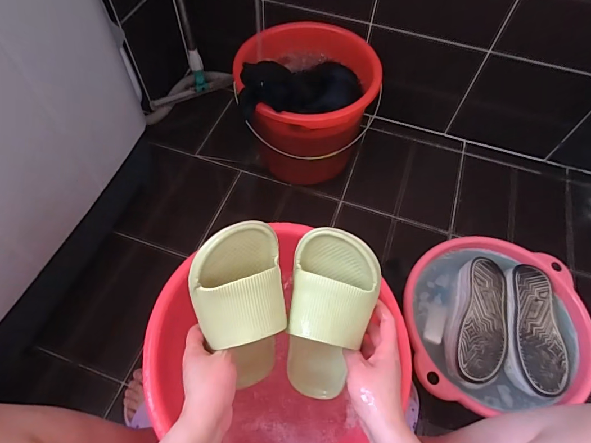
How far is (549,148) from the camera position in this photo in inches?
41.13

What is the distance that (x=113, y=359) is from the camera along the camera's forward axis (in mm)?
845

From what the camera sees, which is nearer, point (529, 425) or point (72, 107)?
point (529, 425)

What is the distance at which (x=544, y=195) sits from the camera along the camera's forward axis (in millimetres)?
1020

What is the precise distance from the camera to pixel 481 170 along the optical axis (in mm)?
1078

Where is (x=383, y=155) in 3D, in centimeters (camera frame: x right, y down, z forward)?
(27.2, -20.3, 110.7)

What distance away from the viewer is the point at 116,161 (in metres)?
0.789

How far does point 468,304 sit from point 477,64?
676mm

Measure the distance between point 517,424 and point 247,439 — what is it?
0.379 meters

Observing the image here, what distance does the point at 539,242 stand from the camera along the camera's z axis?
948 millimetres

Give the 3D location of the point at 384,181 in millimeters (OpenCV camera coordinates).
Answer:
(269, -120, 1092)

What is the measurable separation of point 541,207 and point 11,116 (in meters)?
1.207

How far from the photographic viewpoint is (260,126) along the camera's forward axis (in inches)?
31.73

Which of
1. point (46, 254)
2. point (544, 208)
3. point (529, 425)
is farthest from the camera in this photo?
point (544, 208)

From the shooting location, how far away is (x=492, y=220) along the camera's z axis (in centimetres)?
102.2

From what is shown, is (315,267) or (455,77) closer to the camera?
(315,267)

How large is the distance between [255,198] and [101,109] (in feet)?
2.633

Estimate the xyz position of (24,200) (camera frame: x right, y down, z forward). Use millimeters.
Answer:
(-447, -35, 594)

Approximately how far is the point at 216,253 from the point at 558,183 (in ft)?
3.509

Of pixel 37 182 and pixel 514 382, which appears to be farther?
pixel 514 382

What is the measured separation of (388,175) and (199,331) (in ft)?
2.665

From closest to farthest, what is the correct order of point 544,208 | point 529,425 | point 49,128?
point 529,425 < point 49,128 < point 544,208

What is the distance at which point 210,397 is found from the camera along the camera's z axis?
0.357m
